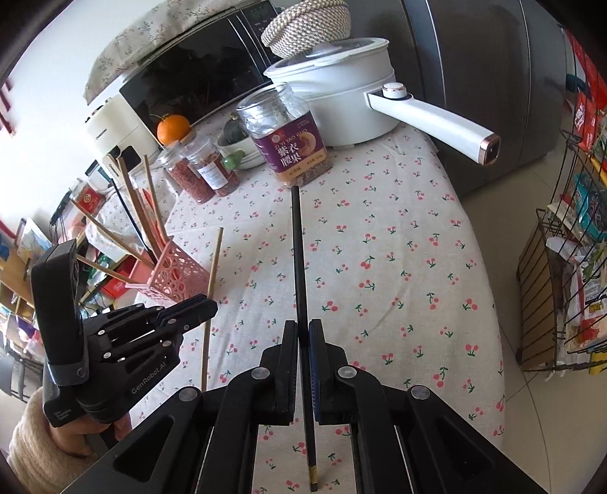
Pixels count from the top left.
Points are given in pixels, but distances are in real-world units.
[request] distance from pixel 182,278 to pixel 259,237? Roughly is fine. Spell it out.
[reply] five inches
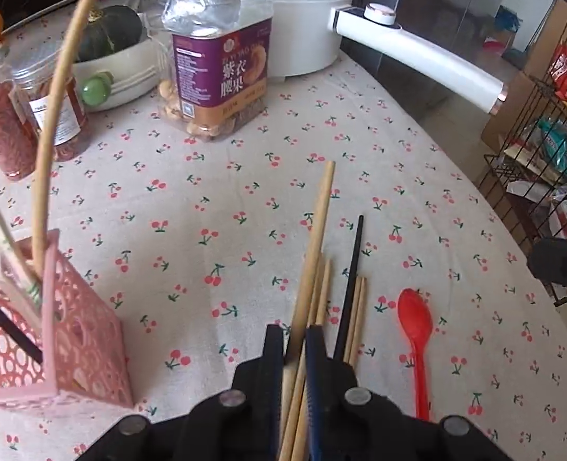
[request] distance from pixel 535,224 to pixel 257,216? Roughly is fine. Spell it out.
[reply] eighteen inches
